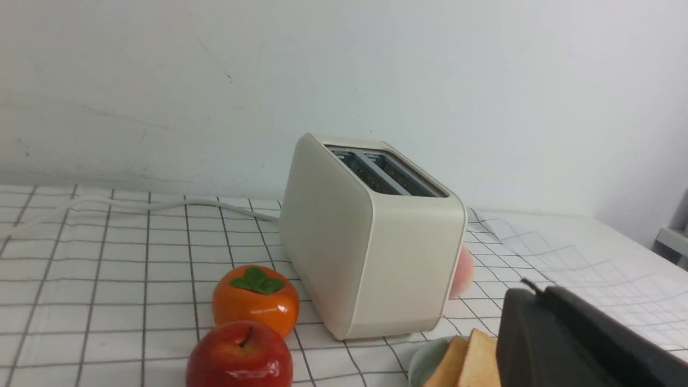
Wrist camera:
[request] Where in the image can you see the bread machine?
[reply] (371, 242)
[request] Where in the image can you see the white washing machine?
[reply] no white washing machine visible
